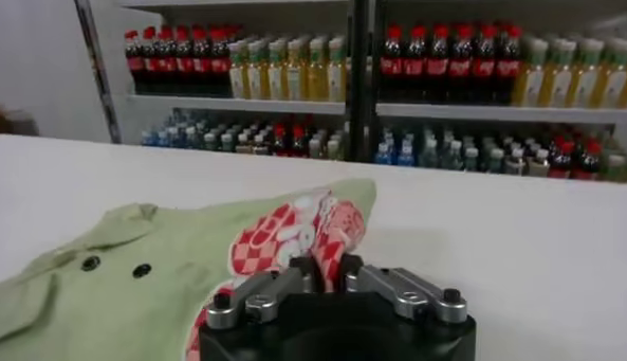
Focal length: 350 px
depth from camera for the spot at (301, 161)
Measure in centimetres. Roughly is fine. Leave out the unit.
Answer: 54
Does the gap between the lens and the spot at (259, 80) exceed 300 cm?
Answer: No
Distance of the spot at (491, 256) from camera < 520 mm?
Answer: Yes
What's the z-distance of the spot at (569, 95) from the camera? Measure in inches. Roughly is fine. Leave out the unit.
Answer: 42
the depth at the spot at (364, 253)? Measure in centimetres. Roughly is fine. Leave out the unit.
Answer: 35
